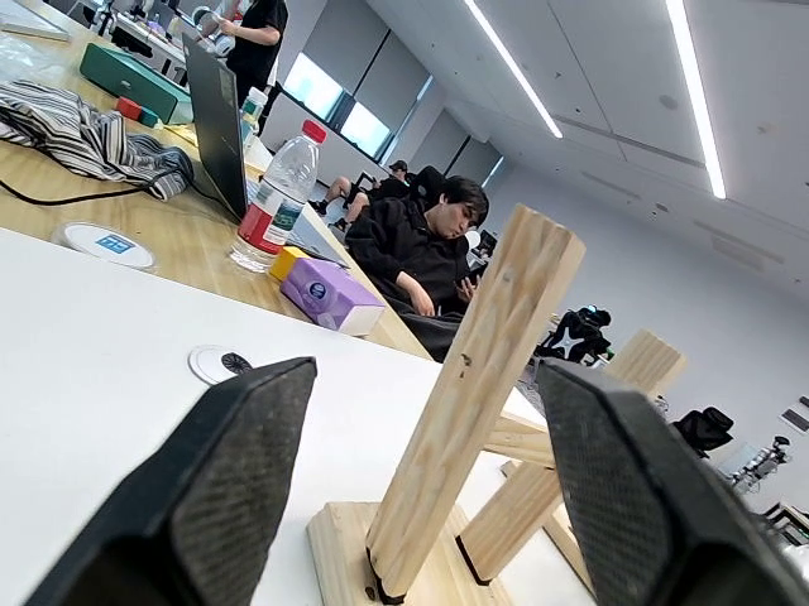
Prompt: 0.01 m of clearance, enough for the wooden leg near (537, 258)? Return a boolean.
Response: False

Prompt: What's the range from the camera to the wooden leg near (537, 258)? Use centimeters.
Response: 15.7 cm

